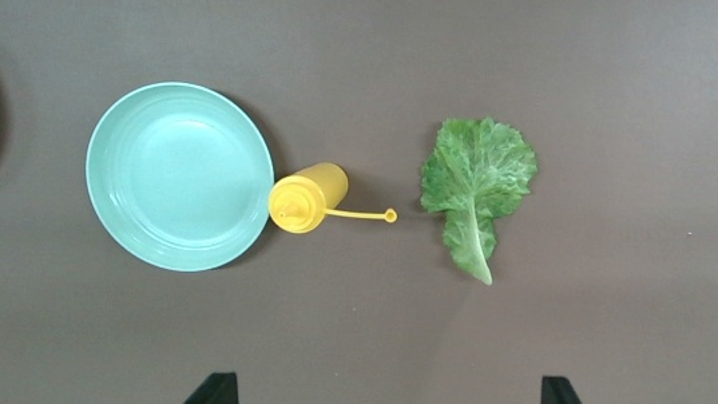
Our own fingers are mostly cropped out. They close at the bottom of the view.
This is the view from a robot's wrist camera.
> Is the lettuce leaf at pixel (480, 167) positioned less than 10 in from the arm's fingertips?
no
> How far in front of the end effector tip, along its axis, is the yellow squeeze bottle at pixel (308, 197) (inches)?
10.1 in more.
> Is the yellow squeeze bottle at pixel (308, 197) further left than the gripper is?
yes
